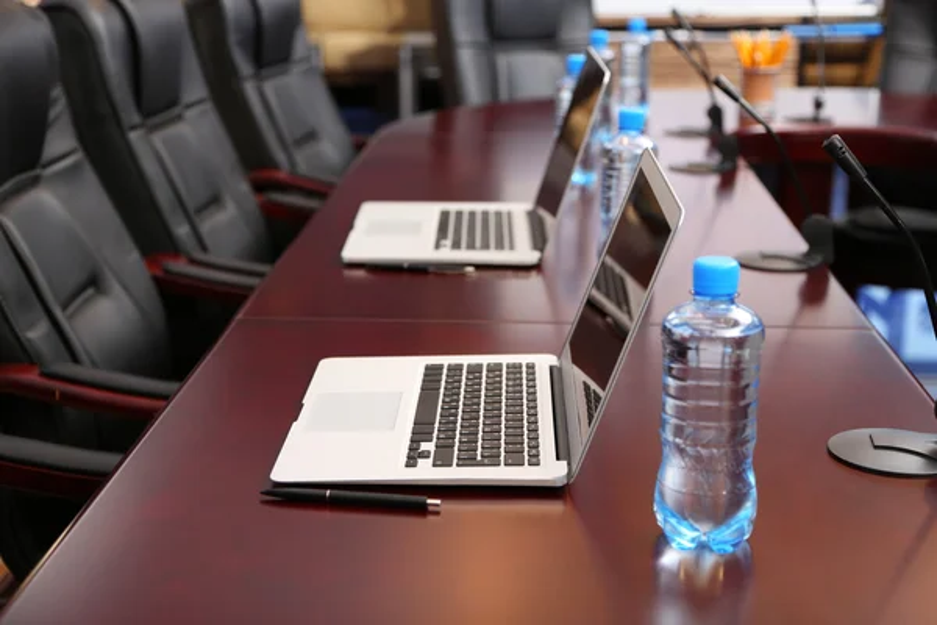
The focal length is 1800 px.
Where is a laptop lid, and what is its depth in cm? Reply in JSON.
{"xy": [641, 272], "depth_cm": 138.1}
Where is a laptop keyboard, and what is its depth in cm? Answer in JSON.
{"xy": [477, 416], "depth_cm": 146.7}
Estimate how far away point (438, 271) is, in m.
1.985
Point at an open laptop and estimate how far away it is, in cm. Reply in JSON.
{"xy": [486, 389], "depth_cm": 152.8}
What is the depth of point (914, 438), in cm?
143.4
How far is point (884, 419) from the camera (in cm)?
149.1
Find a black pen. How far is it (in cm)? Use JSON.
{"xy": [356, 499], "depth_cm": 135.1}
